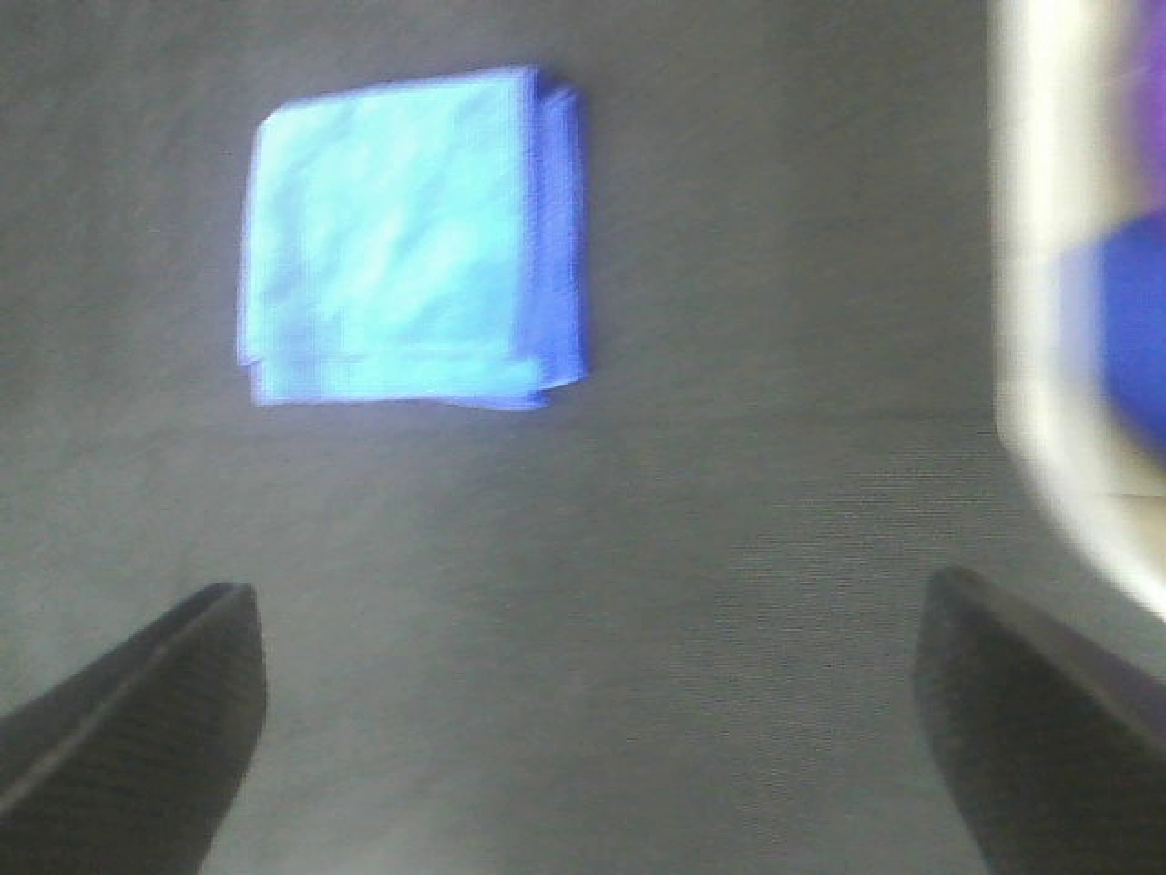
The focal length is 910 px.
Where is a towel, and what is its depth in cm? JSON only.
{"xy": [414, 223], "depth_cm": 44.5}
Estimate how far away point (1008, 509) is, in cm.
36.3
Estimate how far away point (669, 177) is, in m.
0.418
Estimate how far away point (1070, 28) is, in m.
0.359
